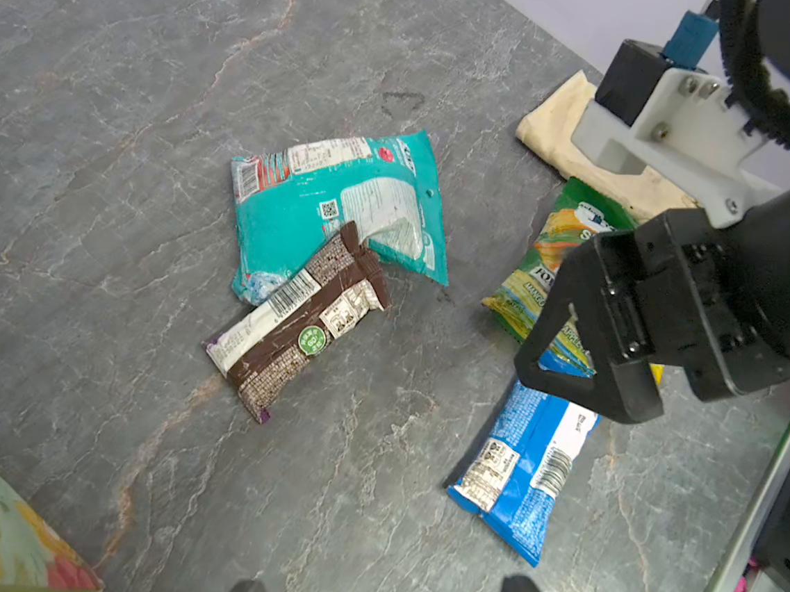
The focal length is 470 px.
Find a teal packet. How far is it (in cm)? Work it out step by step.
Position in the image: (326, 183)
Opposite edges: (238, 227), (441, 207)
Apparent size = √((441 − 238)² + (227 − 207)²) = 204 px
Physical size ≈ 14.6 cm
Distance = focal length × physical size ÷ apparent size = 470 × 14.6 ÷ 204 = 33.6 cm
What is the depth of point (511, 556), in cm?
28.2
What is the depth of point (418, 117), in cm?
44.2
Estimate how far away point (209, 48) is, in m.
0.440
